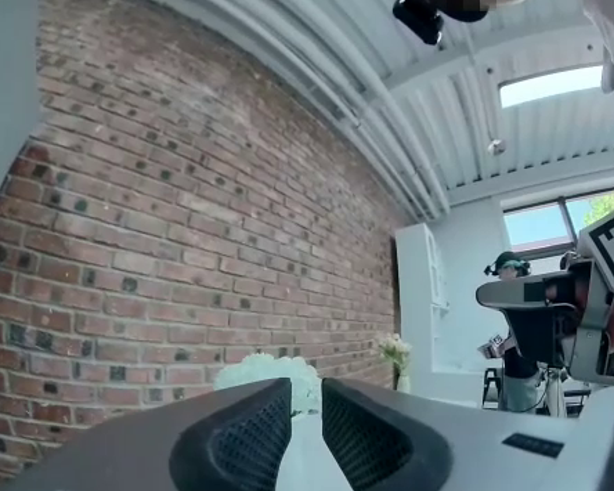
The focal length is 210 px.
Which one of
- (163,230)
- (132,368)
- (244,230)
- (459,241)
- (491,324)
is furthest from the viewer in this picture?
(459,241)

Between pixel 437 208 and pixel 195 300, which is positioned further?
pixel 437 208

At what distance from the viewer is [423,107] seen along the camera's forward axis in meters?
1.70

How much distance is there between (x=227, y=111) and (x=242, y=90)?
21.4 centimetres

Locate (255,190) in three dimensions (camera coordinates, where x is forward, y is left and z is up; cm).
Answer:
(84.6, 21.1, 23.0)

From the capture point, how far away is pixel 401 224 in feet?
7.39

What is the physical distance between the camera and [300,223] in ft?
3.28

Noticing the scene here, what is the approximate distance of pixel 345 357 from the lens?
100.8 centimetres

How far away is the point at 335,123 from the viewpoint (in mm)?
1593

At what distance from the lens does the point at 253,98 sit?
97.1 cm

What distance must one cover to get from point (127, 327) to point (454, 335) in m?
2.90

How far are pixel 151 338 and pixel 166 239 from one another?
0.28m

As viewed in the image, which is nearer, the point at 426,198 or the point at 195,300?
the point at 195,300

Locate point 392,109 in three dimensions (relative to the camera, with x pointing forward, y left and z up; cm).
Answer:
(137.9, -61.3, 100.7)

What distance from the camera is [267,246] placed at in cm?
82.2

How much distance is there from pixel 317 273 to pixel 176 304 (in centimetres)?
64.3

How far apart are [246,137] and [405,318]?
156.1cm

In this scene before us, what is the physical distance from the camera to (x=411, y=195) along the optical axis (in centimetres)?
231.7

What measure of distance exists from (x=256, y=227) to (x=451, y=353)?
2607mm

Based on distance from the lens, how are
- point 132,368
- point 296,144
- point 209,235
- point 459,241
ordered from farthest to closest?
point 459,241 > point 296,144 > point 209,235 > point 132,368

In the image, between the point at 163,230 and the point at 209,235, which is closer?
the point at 163,230

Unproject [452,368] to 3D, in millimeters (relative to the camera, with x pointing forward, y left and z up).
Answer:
(1196, -1092, -872)

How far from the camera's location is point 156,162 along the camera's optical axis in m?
0.57
